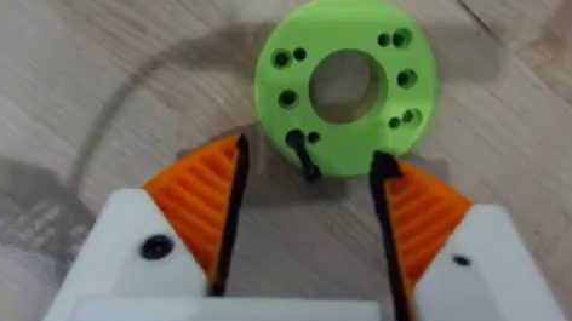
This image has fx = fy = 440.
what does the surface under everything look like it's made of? wood, or a wood-look laminate
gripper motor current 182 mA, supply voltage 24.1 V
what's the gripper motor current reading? 182 mA
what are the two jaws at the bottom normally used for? gripping and picking up objects
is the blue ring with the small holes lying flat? the ring is green, not blue
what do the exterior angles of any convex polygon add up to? 360 degrees
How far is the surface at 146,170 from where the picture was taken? 23.0 cm.
